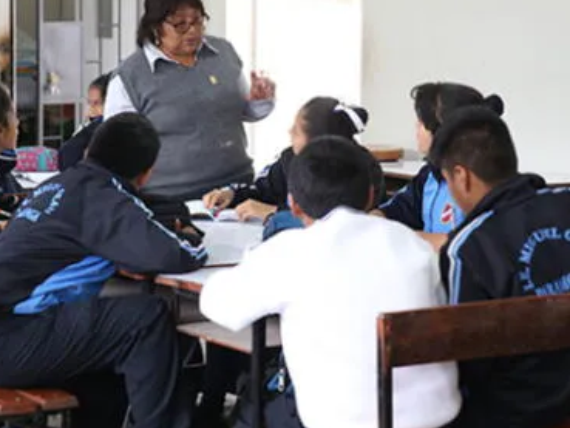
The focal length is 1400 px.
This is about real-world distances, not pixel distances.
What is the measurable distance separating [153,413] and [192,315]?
0.43m

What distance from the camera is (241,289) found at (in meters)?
2.78

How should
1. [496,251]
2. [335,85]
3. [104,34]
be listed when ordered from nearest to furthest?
1. [496,251]
2. [104,34]
3. [335,85]

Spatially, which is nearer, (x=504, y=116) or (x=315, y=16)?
(x=504, y=116)

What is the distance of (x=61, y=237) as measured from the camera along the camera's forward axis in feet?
10.8

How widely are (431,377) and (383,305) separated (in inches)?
7.0

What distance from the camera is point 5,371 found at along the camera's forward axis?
3.27m

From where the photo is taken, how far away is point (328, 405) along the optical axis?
2.71 m

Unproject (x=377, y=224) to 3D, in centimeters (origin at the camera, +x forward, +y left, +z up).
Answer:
(275, -18, -2)

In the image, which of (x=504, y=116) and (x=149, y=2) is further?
(x=504, y=116)

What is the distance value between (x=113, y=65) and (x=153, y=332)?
5208 mm

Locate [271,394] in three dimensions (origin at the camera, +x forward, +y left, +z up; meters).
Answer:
(3.17, 0.03, -0.41)

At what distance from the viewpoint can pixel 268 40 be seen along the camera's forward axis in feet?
31.8

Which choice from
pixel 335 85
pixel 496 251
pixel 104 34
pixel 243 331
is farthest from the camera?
pixel 335 85

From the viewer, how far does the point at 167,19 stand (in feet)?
14.6

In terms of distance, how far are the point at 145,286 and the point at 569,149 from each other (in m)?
3.30

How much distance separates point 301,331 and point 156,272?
662mm

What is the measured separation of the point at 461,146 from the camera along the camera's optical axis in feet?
9.66

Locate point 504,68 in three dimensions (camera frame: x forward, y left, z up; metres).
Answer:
(6.53, -1.01, 0.67)

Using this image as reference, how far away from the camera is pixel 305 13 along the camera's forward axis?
1060 cm

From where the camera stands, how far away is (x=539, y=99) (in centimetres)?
639

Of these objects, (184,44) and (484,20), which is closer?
(184,44)

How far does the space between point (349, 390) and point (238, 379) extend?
1151 mm
